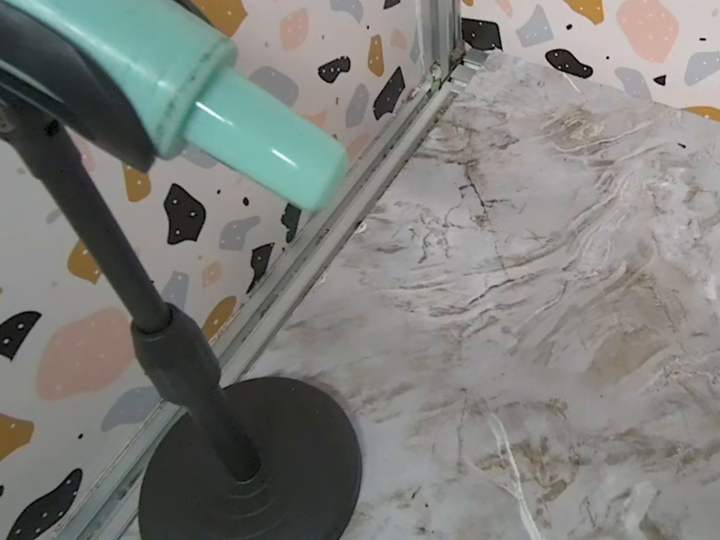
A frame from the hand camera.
**distance from camera to the spot at pixel 356,284? Tell me briefly.**
Maybe 45.9 centimeters.

**I'm wondering how far the spot at pixel 511,261 is from the spot at pixel 356,284. Tell me briefly.**
About 11.2 centimeters.

**Give me the range from the camera to the spot at pixel 41,528. Tell me briefly.**
43.2 centimeters from the camera.

